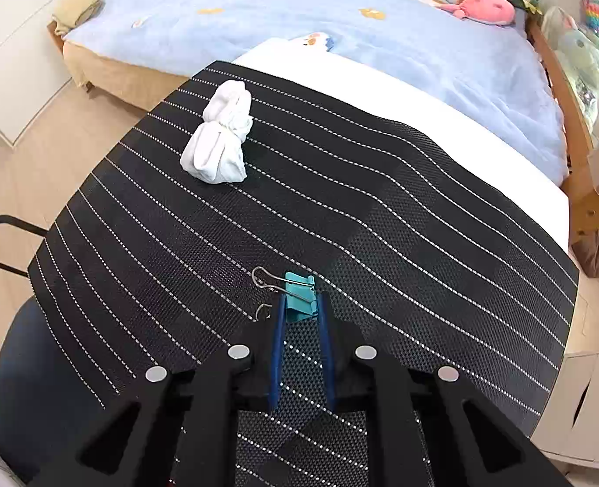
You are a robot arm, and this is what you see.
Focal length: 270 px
farther of the teal binder clip at [300, 298] and the black striped mat at [387, 214]: the black striped mat
point [277, 19] to point [89, 224] depth separation: 221 millimetres
camera depth of point [228, 213]: 168 millimetres
distance the black striped mat at [387, 214] to the teal binder clip at [300, 298]: 77 millimetres
point [198, 42] depth (from camera): 379 millimetres
point [81, 167] behind point [437, 183] (depth): 626 millimetres
viewer distance to point [349, 20]: 397 millimetres
point [81, 167] to point [277, 19] straight line: 954 millimetres
